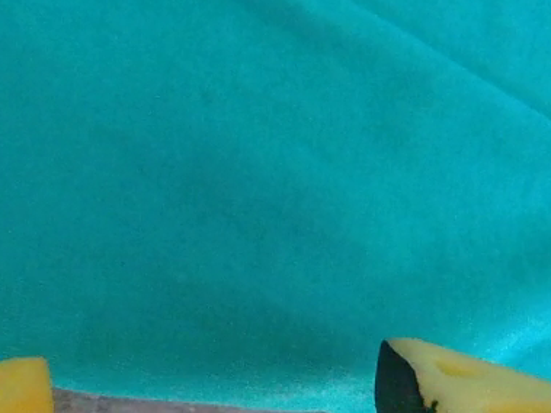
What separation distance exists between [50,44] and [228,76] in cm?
3.5

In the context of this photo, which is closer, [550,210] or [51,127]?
[51,127]

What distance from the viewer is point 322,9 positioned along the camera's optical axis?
0.116 meters

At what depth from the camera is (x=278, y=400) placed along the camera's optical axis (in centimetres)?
12.1

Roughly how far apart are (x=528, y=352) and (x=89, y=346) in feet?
0.324

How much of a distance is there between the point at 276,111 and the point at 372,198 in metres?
0.028

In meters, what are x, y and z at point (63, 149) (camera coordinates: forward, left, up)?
(0.105, 0.041, 0.011)

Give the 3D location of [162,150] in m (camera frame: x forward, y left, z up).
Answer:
(0.111, 0.022, 0.011)

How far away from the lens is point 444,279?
0.431 ft

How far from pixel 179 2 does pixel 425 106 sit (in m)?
0.056

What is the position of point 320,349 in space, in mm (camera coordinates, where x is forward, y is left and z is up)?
(123, -9, -29)

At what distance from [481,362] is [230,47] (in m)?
0.070

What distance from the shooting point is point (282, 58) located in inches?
4.51

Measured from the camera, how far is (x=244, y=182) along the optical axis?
0.116 m

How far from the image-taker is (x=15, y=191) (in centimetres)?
10.3

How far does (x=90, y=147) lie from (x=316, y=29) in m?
0.051

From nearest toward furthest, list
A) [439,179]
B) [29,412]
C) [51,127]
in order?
[29,412] → [51,127] → [439,179]

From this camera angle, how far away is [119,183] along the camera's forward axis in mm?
109

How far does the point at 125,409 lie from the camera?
4.84 inches

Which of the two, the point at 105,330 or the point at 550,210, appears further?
the point at 550,210

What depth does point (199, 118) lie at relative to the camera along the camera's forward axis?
112 mm

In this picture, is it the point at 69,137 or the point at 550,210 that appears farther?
the point at 550,210

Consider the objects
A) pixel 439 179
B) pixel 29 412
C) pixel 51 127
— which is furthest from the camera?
pixel 439 179
